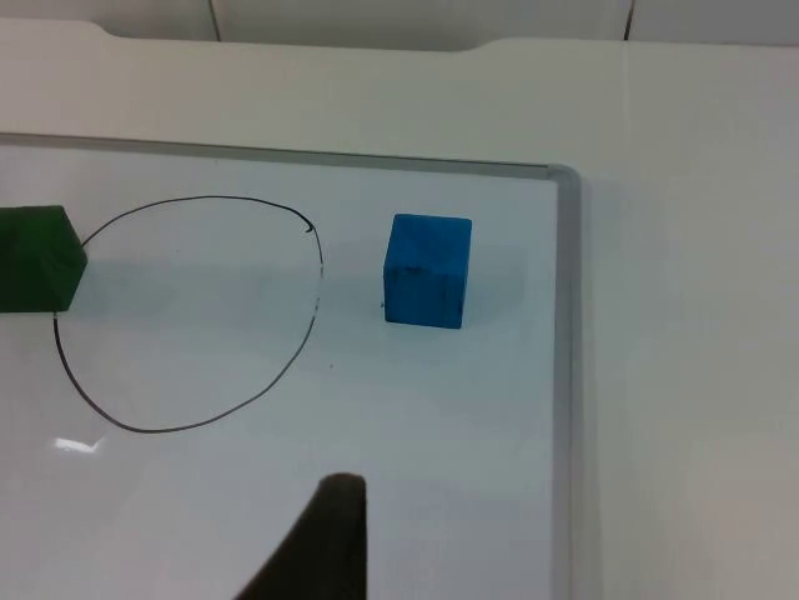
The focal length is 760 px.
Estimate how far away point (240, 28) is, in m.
0.76
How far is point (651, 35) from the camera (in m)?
0.71
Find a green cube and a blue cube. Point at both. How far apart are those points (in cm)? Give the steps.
Green cube: pixel (38, 258), depth ≈ 46.3 cm
Blue cube: pixel (426, 270), depth ≈ 44.1 cm
Difference across the image ≈ 23.3 cm
Depth difference = 46.3 - 44.1 = 2.2 cm
Distance = sqrt(difference across the image^2 + depth difference^2) = sqrt(23.3^2 + 2.2^2) = 23.4 cm
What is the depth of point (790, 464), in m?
0.41
